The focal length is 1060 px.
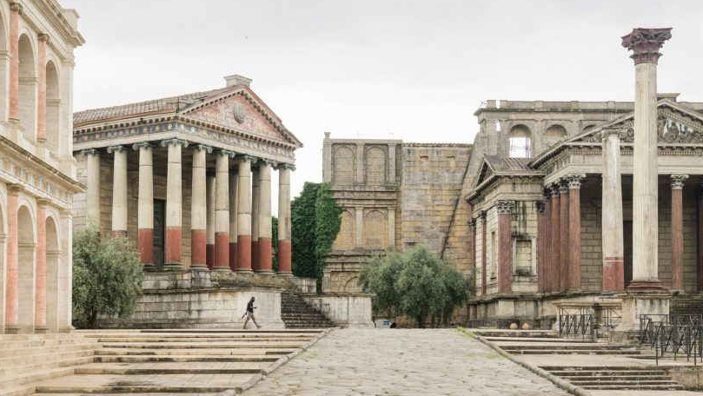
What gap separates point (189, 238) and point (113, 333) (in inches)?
885

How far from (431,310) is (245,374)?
35914mm

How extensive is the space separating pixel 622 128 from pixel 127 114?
22552 millimetres

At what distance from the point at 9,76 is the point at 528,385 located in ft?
45.6

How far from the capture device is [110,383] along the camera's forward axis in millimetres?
18973

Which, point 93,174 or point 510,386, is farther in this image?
point 93,174

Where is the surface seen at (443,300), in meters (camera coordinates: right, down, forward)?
(4.86, 5.43, 55.93)

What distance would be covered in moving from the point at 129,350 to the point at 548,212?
106 ft

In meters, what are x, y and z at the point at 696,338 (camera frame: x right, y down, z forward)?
(7.78, 3.16, 23.86)

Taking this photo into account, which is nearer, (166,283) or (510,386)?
(510,386)

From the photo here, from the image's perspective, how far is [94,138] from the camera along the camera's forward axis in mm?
48575

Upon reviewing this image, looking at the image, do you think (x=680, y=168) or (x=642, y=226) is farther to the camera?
(x=680, y=168)

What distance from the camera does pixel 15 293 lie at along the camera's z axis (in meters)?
24.9

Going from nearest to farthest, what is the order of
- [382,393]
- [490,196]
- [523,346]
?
[382,393]
[523,346]
[490,196]

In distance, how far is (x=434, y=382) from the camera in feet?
64.6

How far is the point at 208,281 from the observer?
45.5 m

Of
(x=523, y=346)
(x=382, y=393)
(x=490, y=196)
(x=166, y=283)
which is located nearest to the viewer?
(x=382, y=393)

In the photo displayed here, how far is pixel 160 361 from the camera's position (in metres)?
23.7

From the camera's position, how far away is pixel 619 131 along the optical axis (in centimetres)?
4758

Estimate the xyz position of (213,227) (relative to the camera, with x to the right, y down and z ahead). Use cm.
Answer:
(-680, 143, 5233)

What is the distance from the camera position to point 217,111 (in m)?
49.0

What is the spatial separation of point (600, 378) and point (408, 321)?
40.1m

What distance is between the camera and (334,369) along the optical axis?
866 inches
